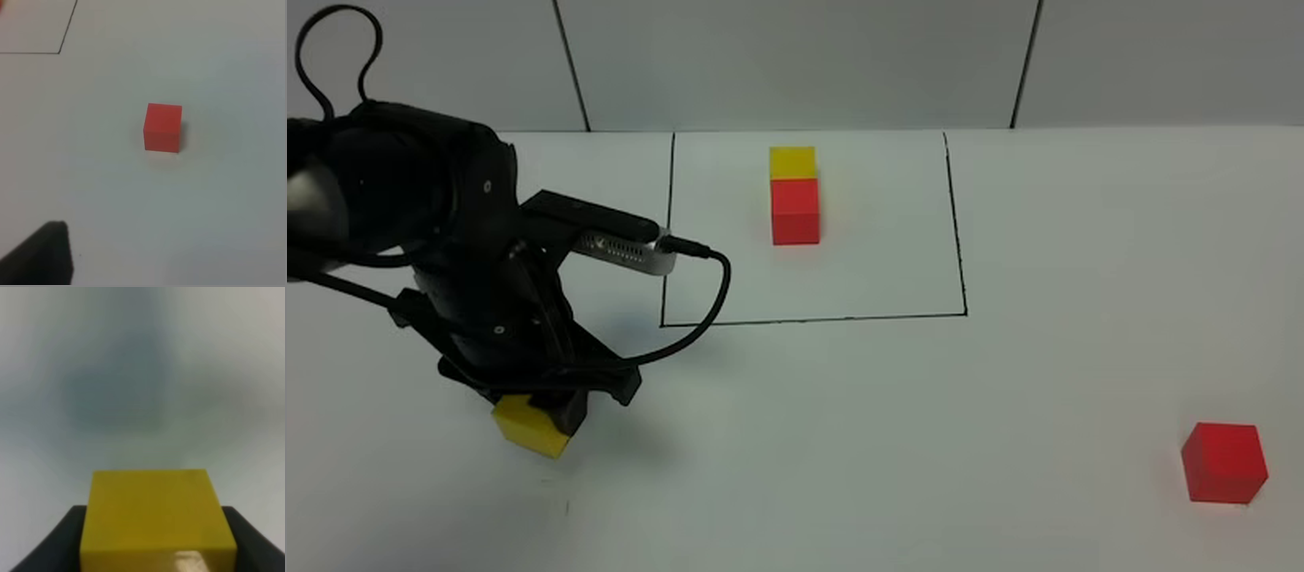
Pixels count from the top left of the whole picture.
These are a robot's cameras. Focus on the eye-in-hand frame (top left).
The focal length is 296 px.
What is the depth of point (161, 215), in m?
0.33
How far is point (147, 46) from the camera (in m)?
0.51
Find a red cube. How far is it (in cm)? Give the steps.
Location: (162, 127)
Edge pixels: (160, 152), (164, 104)
Apparent size = sqrt((164 - 160)^2 + (152 - 104)^2) = 48 px
True size ≈ 6.0 cm
Distance = focal length * true size / apparent size = 296 * 6.0 / 48 = 37.0 cm
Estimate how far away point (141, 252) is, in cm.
30.6
